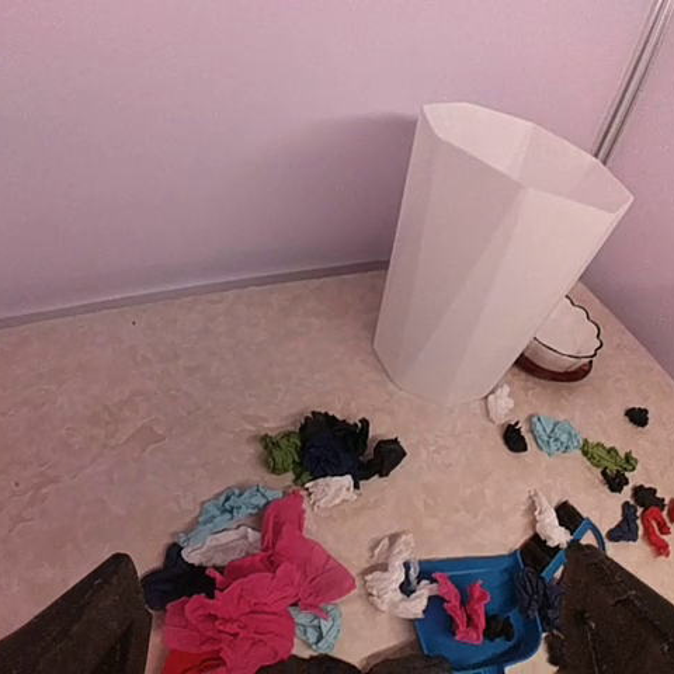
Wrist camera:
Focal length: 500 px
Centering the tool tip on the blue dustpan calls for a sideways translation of 3.0 in to the right.
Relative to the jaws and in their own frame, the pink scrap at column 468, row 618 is 4.1 in to the right, 11.4 in down and 6.4 in forward.
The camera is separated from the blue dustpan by 14.1 in.
